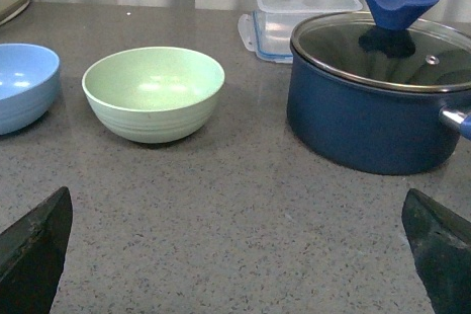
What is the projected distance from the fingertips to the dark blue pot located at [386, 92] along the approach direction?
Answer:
186 millimetres.
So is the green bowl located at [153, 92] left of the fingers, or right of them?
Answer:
Left.
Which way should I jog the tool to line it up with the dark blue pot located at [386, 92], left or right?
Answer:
Right.
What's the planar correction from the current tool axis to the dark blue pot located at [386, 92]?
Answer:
Right by 131 millimetres, down by 68 millimetres.
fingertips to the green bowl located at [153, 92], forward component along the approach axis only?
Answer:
309 millimetres.
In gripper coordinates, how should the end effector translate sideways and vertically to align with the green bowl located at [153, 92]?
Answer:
Left by 56 millimetres, down by 134 millimetres.
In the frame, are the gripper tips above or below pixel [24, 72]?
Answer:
Below.
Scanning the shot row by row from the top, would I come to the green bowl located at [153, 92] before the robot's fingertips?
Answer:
Yes.
